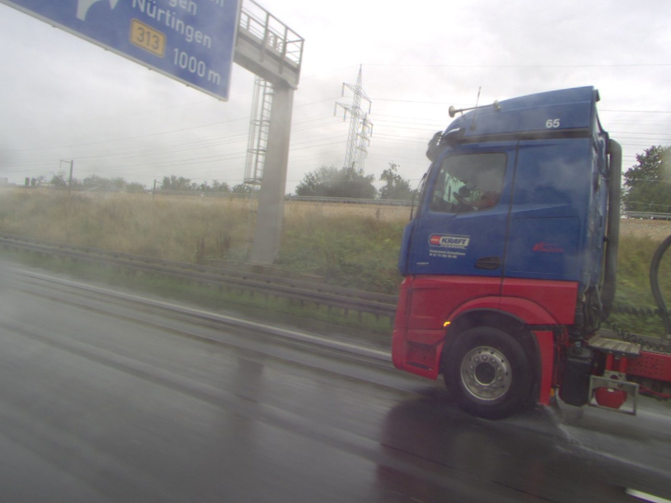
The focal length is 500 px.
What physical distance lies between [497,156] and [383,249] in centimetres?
1418

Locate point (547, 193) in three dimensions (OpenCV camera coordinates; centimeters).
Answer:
(234, -61, 548)

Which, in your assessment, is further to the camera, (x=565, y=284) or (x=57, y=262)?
(x=57, y=262)

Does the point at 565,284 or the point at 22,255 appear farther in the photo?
the point at 22,255

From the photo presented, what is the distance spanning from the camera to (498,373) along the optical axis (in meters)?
5.58

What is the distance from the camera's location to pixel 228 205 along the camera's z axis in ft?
94.0

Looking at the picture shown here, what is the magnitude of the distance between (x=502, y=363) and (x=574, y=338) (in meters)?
0.84

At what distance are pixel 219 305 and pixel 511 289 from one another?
40.8 ft

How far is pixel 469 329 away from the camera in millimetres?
5815

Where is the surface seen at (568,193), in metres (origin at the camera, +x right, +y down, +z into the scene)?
(2.54, -0.61, 5.39)

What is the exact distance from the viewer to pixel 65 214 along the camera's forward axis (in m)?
33.1

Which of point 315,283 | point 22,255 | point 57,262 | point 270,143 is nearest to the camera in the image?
point 315,283

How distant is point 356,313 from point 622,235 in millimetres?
9276

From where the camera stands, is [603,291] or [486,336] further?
[486,336]

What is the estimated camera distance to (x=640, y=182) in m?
5.00

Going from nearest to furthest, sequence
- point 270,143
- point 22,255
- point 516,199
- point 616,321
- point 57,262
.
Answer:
1. point 616,321
2. point 516,199
3. point 270,143
4. point 57,262
5. point 22,255

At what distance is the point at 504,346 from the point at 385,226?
658 inches

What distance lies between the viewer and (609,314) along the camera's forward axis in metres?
5.06

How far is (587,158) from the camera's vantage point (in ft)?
17.5

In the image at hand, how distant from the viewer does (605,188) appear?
516cm

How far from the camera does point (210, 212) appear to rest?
93.5 feet

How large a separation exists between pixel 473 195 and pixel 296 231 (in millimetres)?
17542

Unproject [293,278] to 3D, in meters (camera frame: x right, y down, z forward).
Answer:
(-1.44, 0.93, 17.62)
